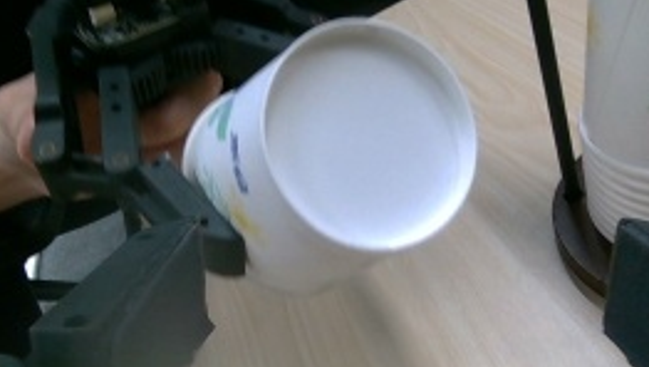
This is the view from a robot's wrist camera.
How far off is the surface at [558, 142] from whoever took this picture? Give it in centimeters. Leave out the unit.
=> 22.0
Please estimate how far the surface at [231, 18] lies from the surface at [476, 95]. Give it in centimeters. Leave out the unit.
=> 17.8
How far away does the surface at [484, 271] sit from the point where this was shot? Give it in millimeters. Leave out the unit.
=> 241
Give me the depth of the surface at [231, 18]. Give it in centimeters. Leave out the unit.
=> 22.6
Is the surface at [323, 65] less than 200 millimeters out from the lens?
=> yes
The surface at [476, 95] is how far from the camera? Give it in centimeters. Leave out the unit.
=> 34.2
